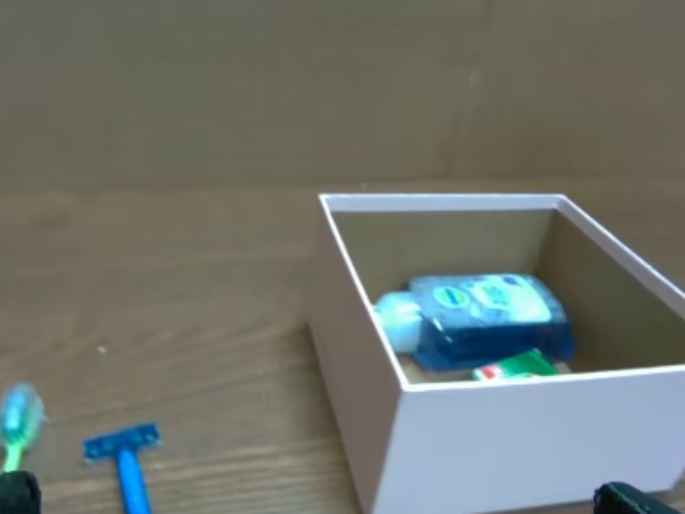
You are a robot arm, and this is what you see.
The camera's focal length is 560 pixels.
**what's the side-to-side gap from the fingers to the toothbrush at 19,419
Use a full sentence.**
In the left-right direction, the toothbrush at 19,419 is displaced from the claw by 16.6 cm left.

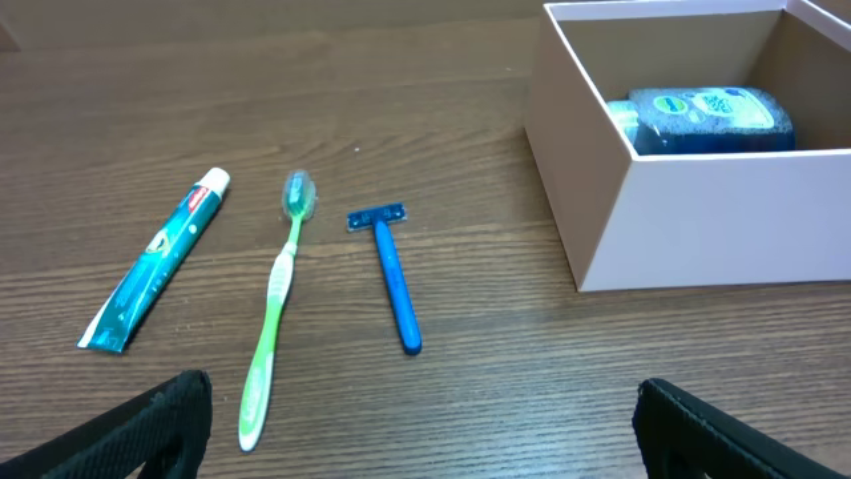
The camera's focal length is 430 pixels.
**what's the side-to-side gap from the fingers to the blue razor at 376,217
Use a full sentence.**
In the left-right direction, the blue razor at 376,217 is displaced from the claw by 3.7 cm left.

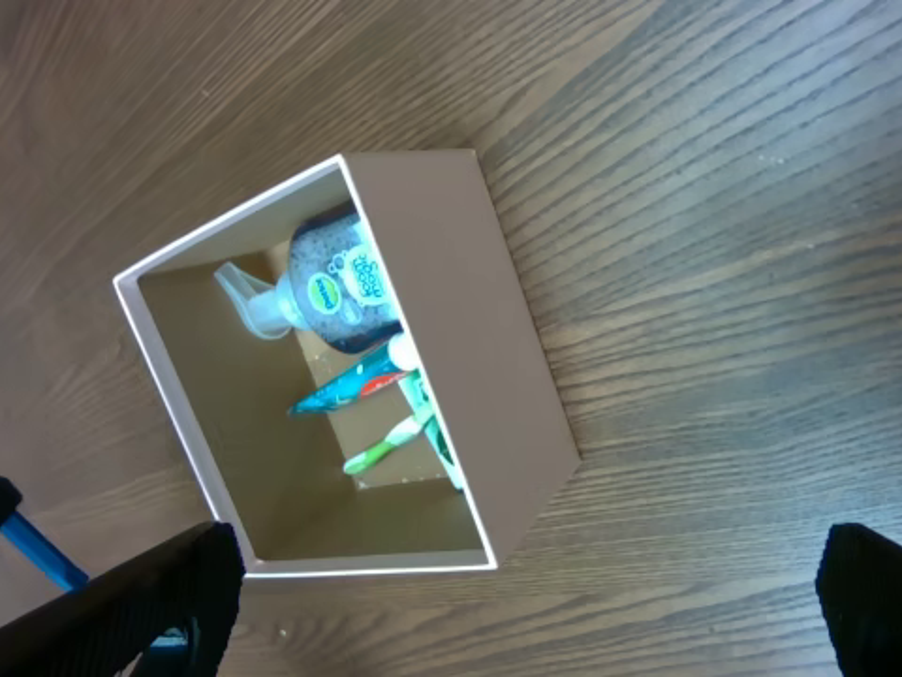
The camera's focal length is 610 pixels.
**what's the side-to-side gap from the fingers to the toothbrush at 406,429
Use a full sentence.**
In the left-right direction, the toothbrush at 406,429 is displaced from the claw by 7.2 cm left.

